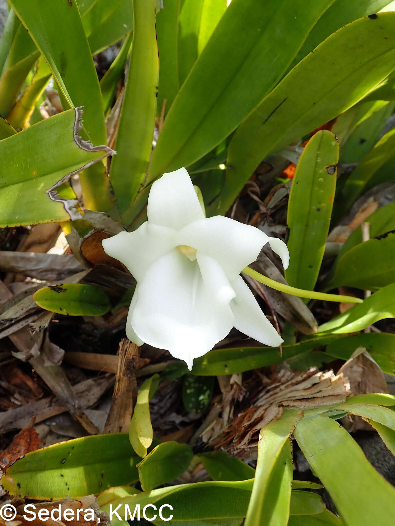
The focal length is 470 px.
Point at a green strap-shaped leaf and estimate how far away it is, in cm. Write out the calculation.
Pixel: (209, 500)
Opposite edges: (101, 507), (321, 500)
Apparent size = √((321 − 101)² + (507 − 500)²) = 220 px
Actual size ≈ 11.5 cm
Distance from the camera = focal length × actual size ÷ apparent size = 470 × 11.5 ÷ 220 = 24.6 cm
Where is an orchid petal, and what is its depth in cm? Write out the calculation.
Pixel: (183, 306)
Opposite edges: (172, 354), (197, 253)
Apparent size = √((197 − 172)² + (354 − 253)²) = 104 px
Actual size ≈ 4.8 cm
Distance from the camera = focal length × actual size ÷ apparent size = 470 × 4.8 ÷ 104 = 21.7 cm
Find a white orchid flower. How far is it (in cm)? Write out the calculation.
Pixel: (191, 274)
Opposite edges: (158, 179), (215, 343)
Apparent size = √((215 − 158)² + (343 − 179)²) = 174 px
Actual size ≈ 8.1 cm
Distance from the camera = focal length × actual size ÷ apparent size = 470 × 8.1 ÷ 174 = 21.9 cm
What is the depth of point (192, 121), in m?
0.292
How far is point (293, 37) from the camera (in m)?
0.258
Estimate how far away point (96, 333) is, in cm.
33.4
